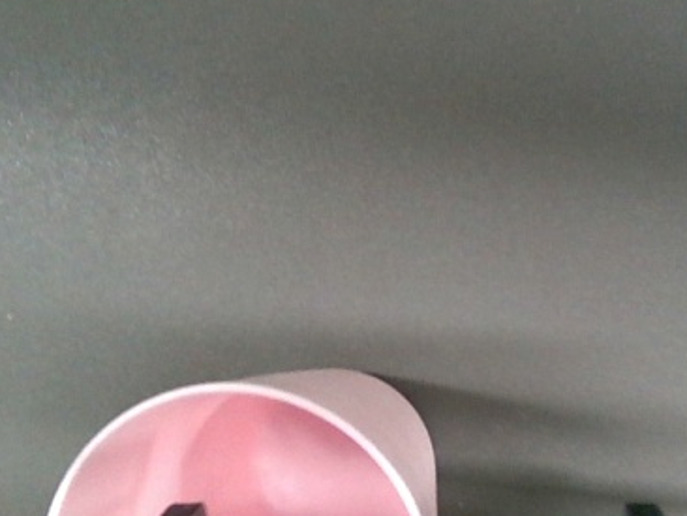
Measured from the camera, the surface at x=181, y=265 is 0.232 metres away.
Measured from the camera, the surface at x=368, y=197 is 0.219 metres away.
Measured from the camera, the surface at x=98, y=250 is 0.239 metres away.
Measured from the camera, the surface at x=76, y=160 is 0.241 metres away.
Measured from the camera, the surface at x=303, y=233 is 0.224 metres away.
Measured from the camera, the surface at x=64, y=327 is 0.241 metres away.
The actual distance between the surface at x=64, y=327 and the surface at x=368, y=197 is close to 0.104 metres.
